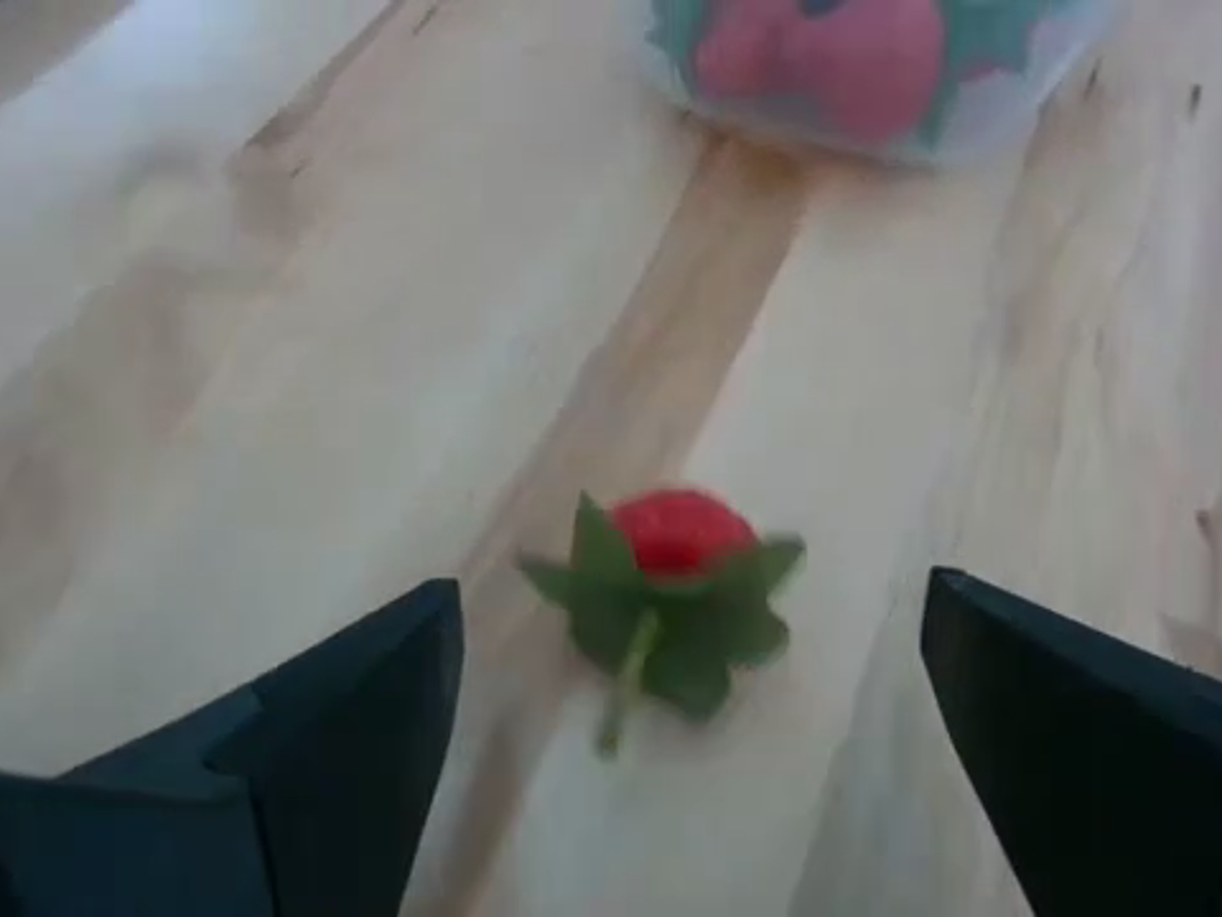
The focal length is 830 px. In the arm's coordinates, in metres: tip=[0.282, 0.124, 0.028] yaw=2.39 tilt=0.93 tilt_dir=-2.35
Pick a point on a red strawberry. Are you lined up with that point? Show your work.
Red strawberry: pixel (665, 561)
Spot straight below the gripper: (670, 670)
Offset right in the picture ≈ -0.002 m
Offset up in the picture ≈ 0.013 m
Picture right, in the arm's axes = (cos(yaw), sin(yaw)) = (cos(2.39), sin(2.39)) = (-0.731, 0.683)
Picture up, in the arm's axes = (-sin(yaw), cos(yaw)) = (-0.683, -0.731)
Move = offset right × picture right + offset up × picture up = -0.002 × (-0.731, 0.683) + 0.013 × (-0.683, -0.731) = (-0.007, -0.011) m
Target = tip + move = (0.282, 0.124) + (-0.007, -0.011) = (0.275, 0.113) m
Distance to move = √((-0.007)² + (-0.011)²) = 0.013 m
Lined up (within 0.02 m)? 0.013 < 0.02, so yes
